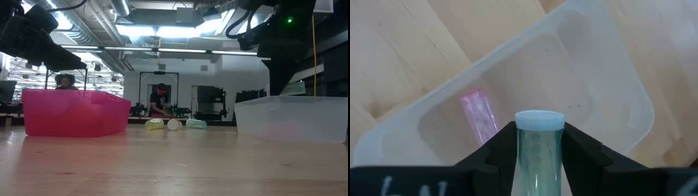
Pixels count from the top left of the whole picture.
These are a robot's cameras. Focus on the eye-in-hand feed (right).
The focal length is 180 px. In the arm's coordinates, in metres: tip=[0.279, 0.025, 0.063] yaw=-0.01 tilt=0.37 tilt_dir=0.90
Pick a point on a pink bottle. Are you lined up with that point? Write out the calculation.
Pink bottle: pixel (479, 115)
Spot straight below the gripper: (540, 127)
Error right in the picture: about -0.038 m
Error up in the picture: about -0.003 m
Picture right, in the arm's axes = (cos(yaw), sin(yaw)) = (cos(-0.01), sin(-0.01)) = (1.000, -0.010)
Picture up, in the arm's axes = (-sin(yaw), cos(yaw)) = (0.010, 1.000)
Move = error right * picture right + error up * picture up = -0.038 * (1.000, -0.010) + (-0.003) * (0.010, 1.000) = (-0.038, -0.003) m
New position = tip + move = (0.279, 0.025) + (-0.038, -0.003) = (0.241, 0.022) m
Distance to move = sqrt((-0.038)^2 + (-0.003)^2) = 0.038 m
Lined up (within 0.02 m)? 0.038 >= 0.02, so no
